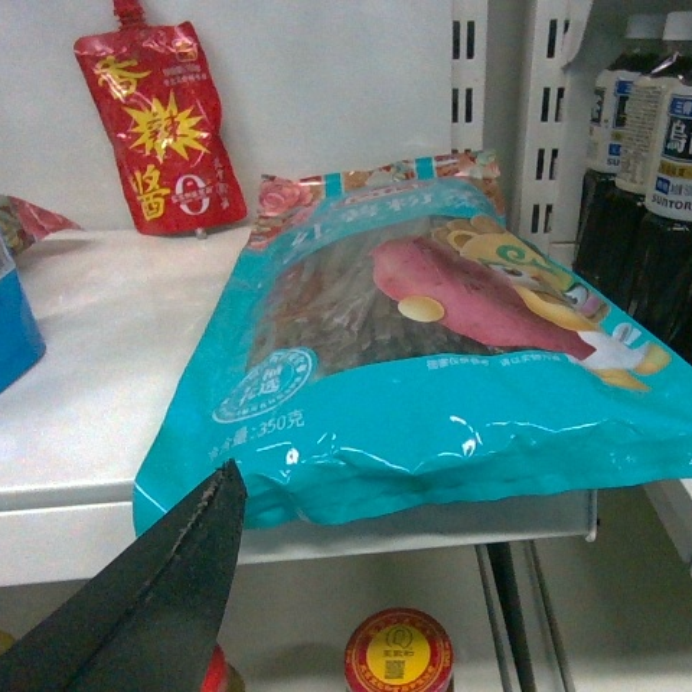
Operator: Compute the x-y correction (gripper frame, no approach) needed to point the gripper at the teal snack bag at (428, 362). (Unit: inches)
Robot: left 0.3 in; down 1.4 in
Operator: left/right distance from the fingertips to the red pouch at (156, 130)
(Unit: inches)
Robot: left 8.4 in
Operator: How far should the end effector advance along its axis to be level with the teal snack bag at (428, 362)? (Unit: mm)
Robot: approximately 104 mm
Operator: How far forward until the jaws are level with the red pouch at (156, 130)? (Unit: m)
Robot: approximately 0.392 m
